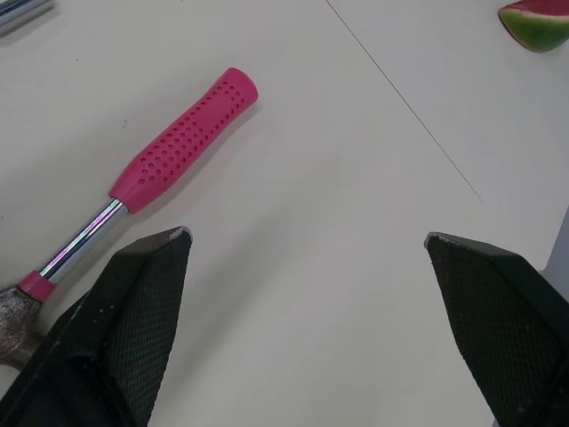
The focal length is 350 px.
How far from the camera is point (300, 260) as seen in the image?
0.205 m

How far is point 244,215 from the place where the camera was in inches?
7.71

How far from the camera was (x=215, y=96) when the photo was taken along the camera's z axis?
7.44 inches

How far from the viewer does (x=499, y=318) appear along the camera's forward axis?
0.070m

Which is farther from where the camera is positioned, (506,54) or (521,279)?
(506,54)

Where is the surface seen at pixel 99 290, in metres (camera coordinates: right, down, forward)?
(-0.033, 0.013, 0.063)

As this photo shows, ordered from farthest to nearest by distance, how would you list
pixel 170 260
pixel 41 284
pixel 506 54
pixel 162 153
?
pixel 506 54 → pixel 162 153 → pixel 41 284 → pixel 170 260

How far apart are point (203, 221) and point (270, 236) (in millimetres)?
39

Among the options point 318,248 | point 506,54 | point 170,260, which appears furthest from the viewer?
point 506,54

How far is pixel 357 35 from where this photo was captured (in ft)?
0.892

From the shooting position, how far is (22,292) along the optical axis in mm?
135

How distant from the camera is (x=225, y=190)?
0.193 metres

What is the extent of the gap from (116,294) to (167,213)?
12.0cm

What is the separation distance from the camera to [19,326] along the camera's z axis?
13.1 centimetres

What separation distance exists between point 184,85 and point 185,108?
14mm

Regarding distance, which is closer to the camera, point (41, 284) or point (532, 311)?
point (532, 311)

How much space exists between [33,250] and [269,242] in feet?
0.365

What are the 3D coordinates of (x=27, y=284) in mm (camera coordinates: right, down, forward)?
(-101, 25, 136)

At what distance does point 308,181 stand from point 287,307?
78 millimetres

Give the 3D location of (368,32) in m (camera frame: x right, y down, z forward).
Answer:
(0.069, -0.151, 0.278)

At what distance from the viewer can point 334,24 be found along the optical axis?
26.3 cm

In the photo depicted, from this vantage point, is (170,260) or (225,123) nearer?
(170,260)

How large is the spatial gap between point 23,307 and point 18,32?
5.09 inches
